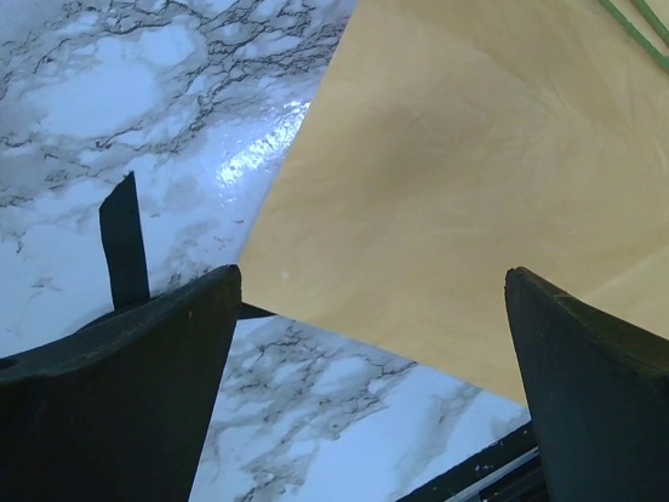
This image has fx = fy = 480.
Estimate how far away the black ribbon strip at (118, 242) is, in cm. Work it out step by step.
True span ≈ 2.7 cm
Opposite edges: (101, 245), (142, 239)
Span in pixels = sqrt((142 - 101)^2 + (245 - 239)^2) = 41 px
Distance = focal length * true span / span in pixels = 480 * 2.7 / 41 = 31.6 cm
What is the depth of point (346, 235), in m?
0.297
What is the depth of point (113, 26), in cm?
28.2
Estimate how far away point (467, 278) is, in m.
0.316
